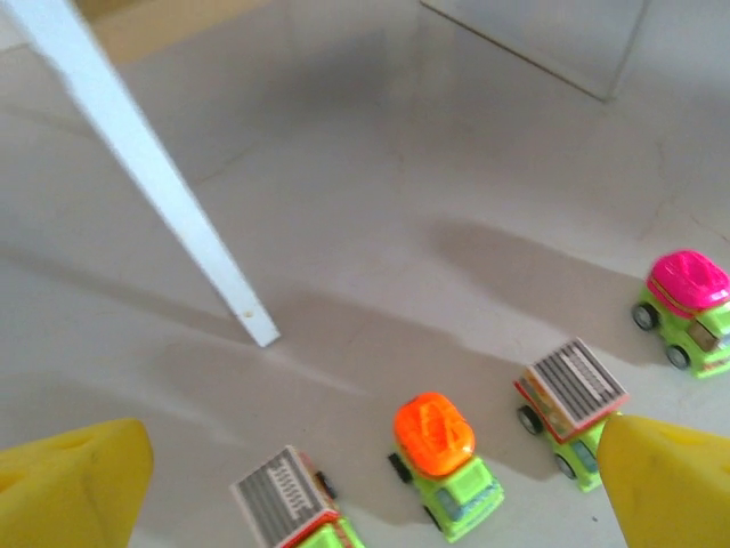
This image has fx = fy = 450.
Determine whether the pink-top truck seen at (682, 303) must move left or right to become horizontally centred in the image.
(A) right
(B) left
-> (B) left
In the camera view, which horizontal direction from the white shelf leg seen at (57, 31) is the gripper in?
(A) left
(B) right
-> (B) right
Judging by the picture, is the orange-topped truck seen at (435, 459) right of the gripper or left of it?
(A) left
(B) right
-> (B) right
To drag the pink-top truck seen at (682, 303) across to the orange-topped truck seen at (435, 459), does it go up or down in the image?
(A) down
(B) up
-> (A) down
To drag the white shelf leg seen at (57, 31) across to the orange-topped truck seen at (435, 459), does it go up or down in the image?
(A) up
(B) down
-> (B) down
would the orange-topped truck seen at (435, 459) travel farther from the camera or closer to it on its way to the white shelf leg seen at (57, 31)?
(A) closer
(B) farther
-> (A) closer
